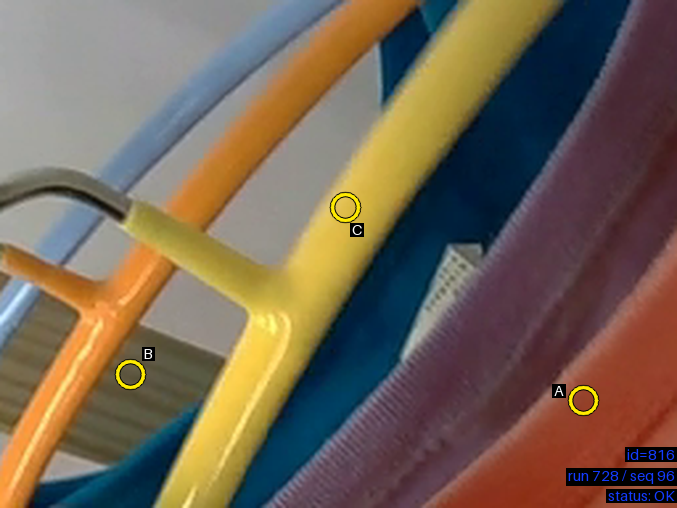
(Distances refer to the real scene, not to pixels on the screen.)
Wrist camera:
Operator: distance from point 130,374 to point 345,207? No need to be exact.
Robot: 8 inches
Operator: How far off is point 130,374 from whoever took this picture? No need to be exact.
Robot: 13 inches
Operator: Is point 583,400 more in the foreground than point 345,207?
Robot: no
